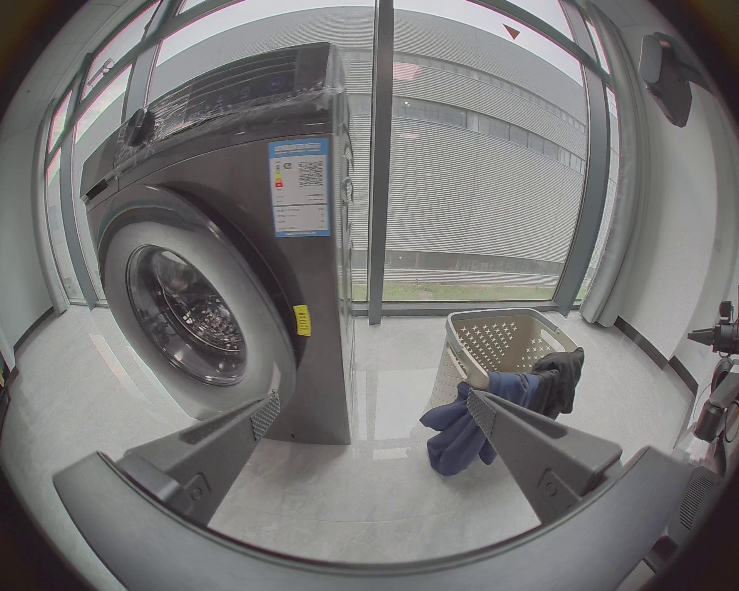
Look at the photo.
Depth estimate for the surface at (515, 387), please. Seen from the camera, the surface at (515, 387) lies at a depth of 0.315 meters.
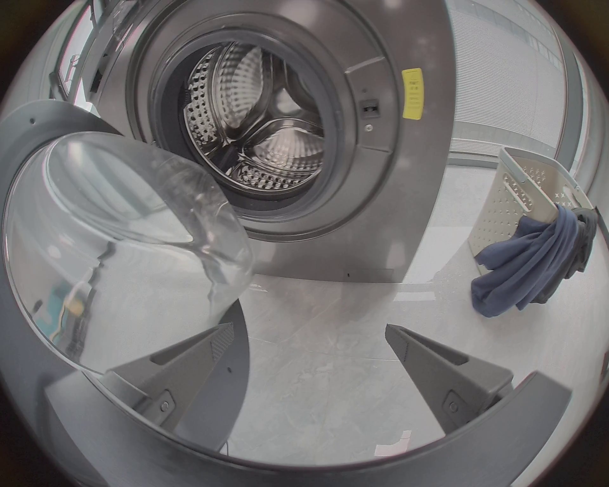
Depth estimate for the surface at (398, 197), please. Seen from the camera, the surface at (398, 197) lies at a depth of 0.223 meters.
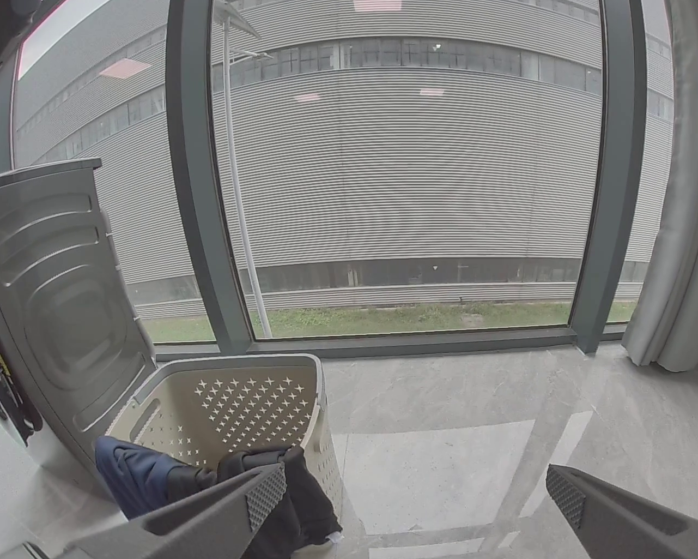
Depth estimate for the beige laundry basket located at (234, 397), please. Seen from the camera, the beige laundry basket located at (234, 397) lies at a depth of 0.585 meters.
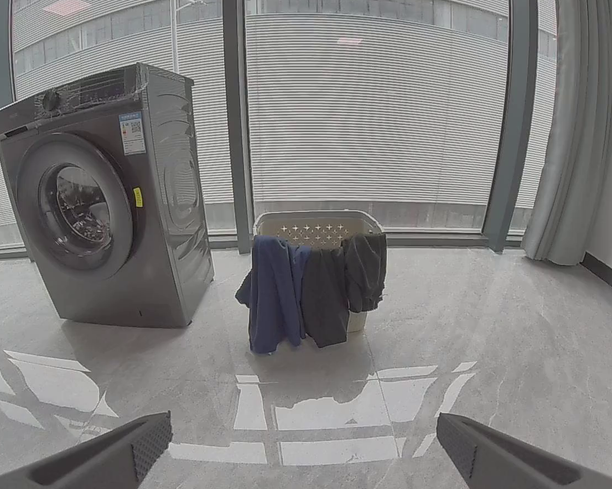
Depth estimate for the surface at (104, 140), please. Seen from the camera, the surface at (104, 140) lies at a depth of 0.669 meters.
